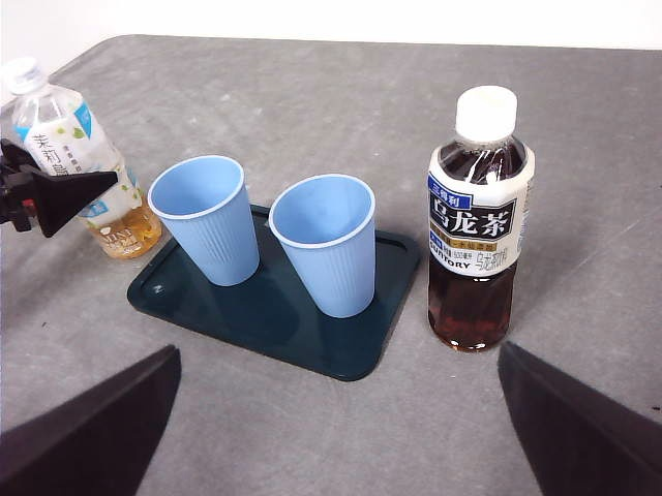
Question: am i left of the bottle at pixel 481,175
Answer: yes

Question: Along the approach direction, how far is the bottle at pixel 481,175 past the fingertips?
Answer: 5.7 in

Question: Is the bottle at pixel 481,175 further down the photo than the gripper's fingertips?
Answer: no

